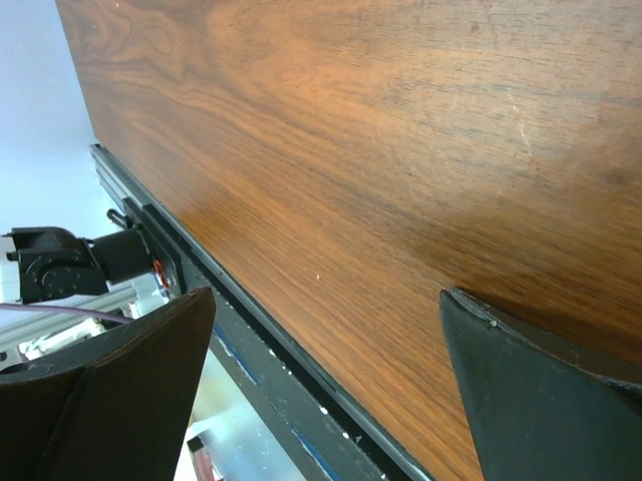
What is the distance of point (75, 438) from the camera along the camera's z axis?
0.228 ft

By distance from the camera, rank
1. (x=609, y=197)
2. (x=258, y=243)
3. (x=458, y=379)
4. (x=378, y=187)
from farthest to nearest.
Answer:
(x=258, y=243) → (x=378, y=187) → (x=458, y=379) → (x=609, y=197)

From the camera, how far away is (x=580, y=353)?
8.3 centimetres

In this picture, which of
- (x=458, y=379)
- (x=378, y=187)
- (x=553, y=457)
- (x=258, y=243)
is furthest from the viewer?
(x=258, y=243)

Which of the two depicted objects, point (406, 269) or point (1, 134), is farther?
point (1, 134)

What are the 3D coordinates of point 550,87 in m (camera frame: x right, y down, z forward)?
(0.056, -0.041, 0.099)

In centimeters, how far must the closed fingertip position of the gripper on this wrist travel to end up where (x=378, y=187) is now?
4.9

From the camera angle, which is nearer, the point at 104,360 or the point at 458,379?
the point at 104,360

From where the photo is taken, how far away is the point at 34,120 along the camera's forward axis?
609mm

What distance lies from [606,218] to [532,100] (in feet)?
0.119

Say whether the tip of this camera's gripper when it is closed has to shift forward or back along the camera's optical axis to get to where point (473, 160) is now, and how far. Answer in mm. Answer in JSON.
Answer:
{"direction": "back", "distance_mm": 26}

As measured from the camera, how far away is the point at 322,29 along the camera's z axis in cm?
15.6

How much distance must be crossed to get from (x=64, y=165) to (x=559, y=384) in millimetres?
787

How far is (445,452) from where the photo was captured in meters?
0.184

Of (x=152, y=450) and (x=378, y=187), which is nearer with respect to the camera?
(x=152, y=450)

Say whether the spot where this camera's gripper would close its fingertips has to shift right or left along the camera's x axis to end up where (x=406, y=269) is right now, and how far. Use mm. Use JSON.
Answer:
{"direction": "right", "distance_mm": 34}

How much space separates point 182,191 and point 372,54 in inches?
10.90

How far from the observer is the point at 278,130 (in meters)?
0.205

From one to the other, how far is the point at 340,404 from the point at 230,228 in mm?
152

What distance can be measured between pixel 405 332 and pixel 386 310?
0.044ft

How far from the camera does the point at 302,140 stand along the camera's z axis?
0.628ft

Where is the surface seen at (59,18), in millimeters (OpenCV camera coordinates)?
(-388, -329, 561)

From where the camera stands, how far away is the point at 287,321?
10.88 inches

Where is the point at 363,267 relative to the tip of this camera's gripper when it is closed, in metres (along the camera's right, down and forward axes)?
(0.018, -0.008, 0.037)

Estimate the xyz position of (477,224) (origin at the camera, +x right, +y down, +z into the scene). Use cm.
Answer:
(4.9, -0.7, 13.0)

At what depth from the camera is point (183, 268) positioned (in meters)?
0.438

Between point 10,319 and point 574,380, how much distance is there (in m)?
0.887
